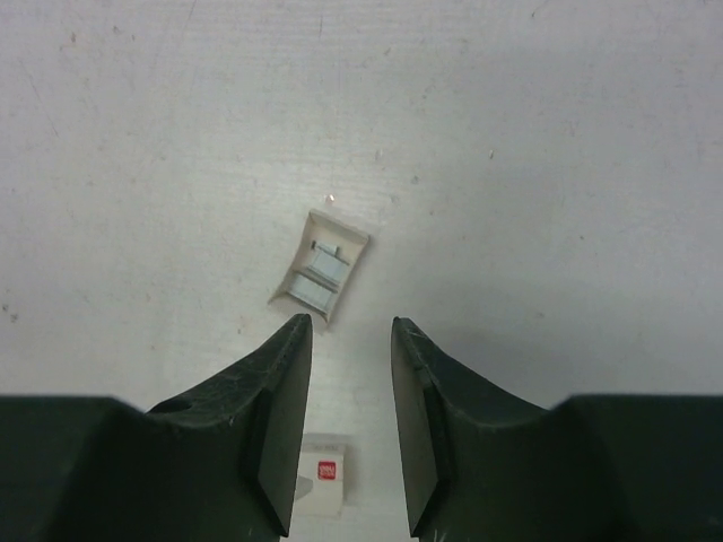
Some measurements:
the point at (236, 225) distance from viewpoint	227 mm
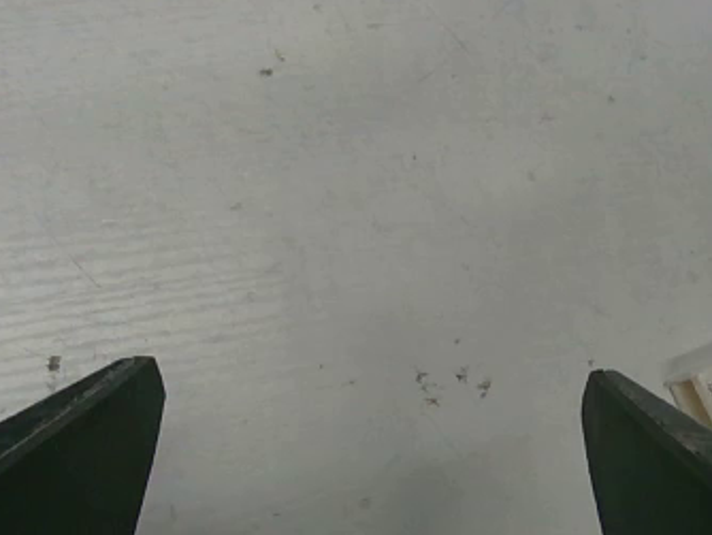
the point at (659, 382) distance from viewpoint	248 mm
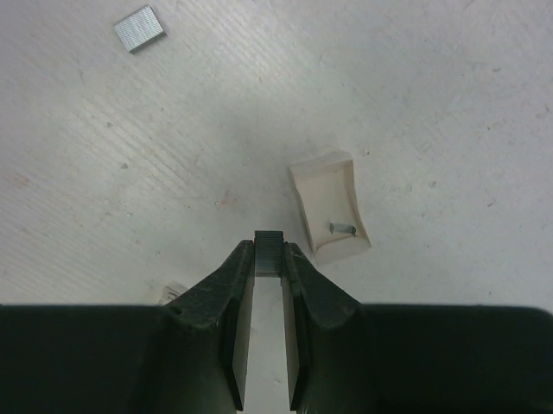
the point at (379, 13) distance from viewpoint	159 mm
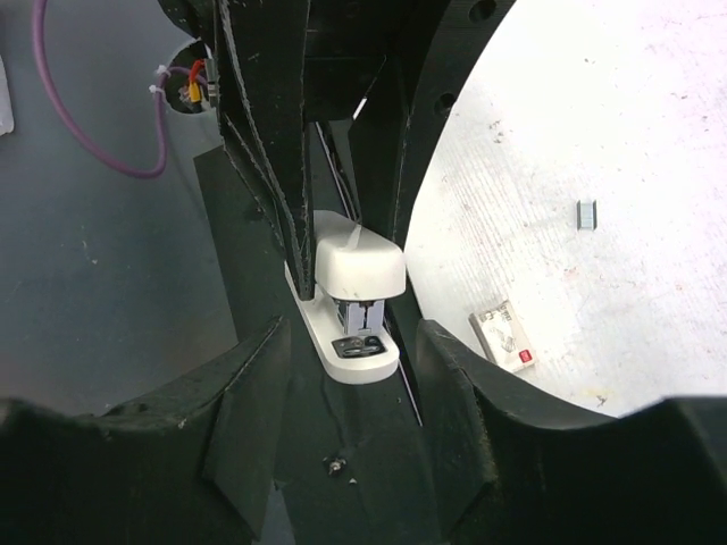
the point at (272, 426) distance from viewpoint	118 mm
